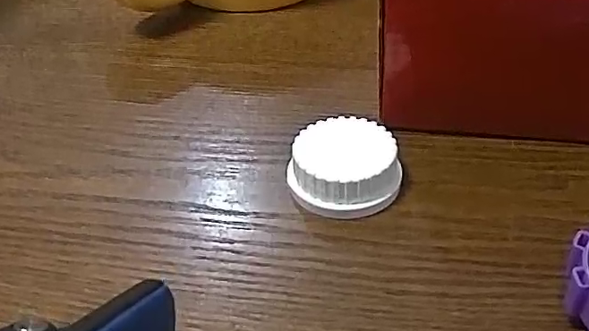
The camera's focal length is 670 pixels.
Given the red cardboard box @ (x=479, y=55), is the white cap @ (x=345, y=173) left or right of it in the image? left
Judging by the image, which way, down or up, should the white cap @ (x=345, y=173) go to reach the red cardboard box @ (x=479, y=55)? up
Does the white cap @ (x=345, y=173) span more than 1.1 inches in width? Yep.
